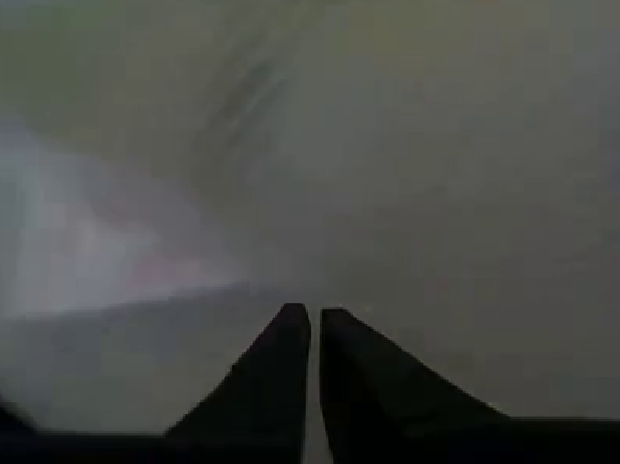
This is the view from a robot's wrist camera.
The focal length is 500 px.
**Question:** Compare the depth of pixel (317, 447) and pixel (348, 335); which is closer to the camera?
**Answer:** pixel (348, 335)

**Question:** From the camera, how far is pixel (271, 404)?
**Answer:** 6.2 cm

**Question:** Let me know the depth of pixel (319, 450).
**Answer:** 12.4 cm

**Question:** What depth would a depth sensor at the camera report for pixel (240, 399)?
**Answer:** 6.3 cm

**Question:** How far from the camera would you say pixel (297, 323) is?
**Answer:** 9.2 cm

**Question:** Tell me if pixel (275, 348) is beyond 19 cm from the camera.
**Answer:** no

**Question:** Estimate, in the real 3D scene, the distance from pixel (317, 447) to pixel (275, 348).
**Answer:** 5.7 cm

